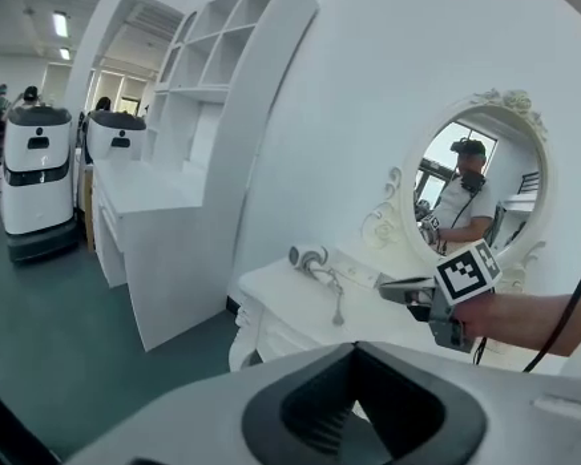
Prompt: Note to self: check how much farther the spot at pixel <233, 173> is from the camera than the spot at pixel <242, 356>.
Response: 40.9 cm

Prompt: Camera distance of the spot at pixel <271, 253>?
Response: 108.2 cm

Prompt: Tell me the distance between the camera and the spot at pixel <267, 304>.
Response: 47.2 cm

Prompt: which is nearer, the spot at pixel <311, 358> or the spot at pixel <493, 112>
Response: The spot at pixel <311, 358>

